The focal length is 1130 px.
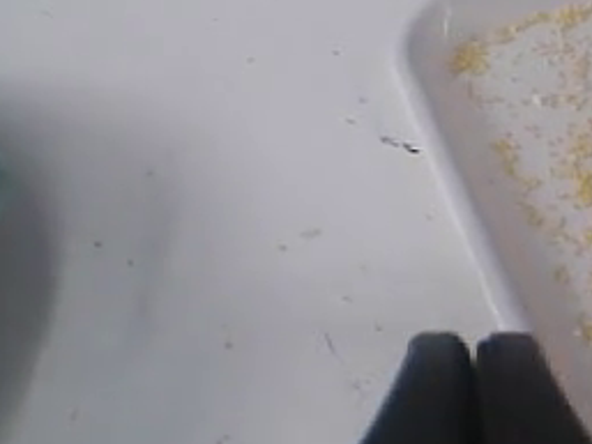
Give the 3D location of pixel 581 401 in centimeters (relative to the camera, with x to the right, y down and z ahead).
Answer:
(6.9, 4.4, 27.4)

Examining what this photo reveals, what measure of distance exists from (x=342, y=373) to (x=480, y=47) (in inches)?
4.75

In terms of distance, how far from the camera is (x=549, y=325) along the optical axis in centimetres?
28.8

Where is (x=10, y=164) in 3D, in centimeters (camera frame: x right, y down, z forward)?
(-9.0, -1.9, 38.0)

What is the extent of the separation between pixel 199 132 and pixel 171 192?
25 mm

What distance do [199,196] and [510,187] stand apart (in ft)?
0.311

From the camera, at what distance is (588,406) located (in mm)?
273

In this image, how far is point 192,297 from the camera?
327 mm

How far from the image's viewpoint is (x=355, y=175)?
33.9 centimetres

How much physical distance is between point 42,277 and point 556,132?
0.509 feet

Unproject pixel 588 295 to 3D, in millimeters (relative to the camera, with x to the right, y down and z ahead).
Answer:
(76, 20, 291)

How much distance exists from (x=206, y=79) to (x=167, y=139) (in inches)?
1.07

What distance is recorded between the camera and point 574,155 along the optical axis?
320 mm

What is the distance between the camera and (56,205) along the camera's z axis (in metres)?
0.364

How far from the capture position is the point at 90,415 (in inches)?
12.30

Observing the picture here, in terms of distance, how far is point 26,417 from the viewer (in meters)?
0.317

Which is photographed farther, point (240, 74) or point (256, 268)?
point (240, 74)

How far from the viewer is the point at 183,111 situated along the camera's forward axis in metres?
0.376

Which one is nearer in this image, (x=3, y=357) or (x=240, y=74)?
(x=3, y=357)

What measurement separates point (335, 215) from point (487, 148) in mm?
49

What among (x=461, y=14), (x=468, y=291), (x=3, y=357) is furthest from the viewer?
(x=461, y=14)

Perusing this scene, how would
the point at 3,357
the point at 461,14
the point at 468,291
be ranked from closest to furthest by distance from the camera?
the point at 468,291
the point at 3,357
the point at 461,14

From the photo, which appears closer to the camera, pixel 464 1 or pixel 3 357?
pixel 3 357
